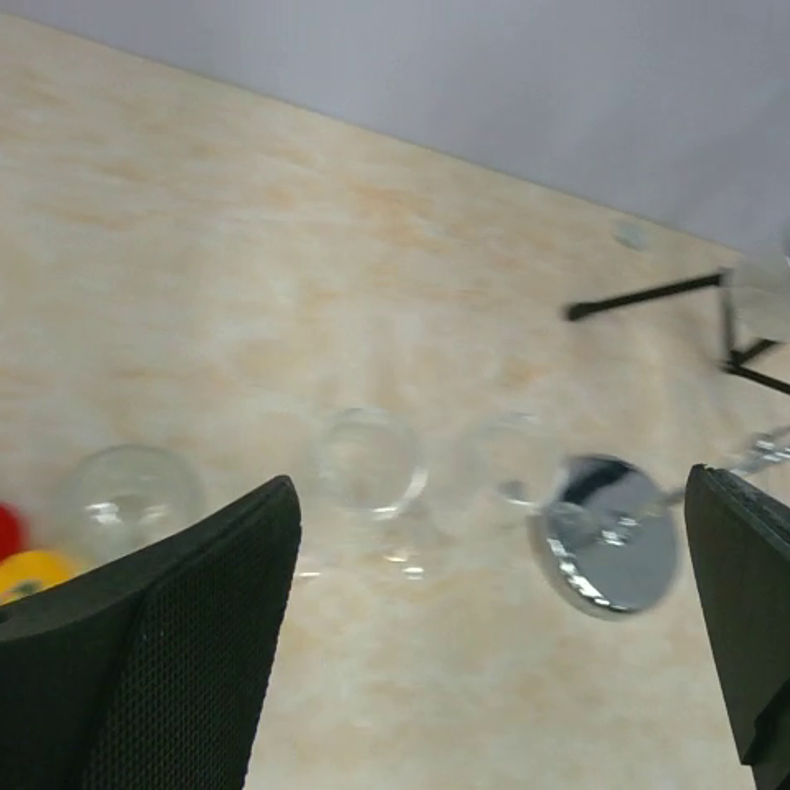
**is the robot's gripper to the right of the yellow clip at (37, 568)? Return a boolean.**
True

**Does a forward translation of 20 centimeters carry the gripper's fingertips past the point level with the yellow clip at (37, 568)? Return a boolean.**
True

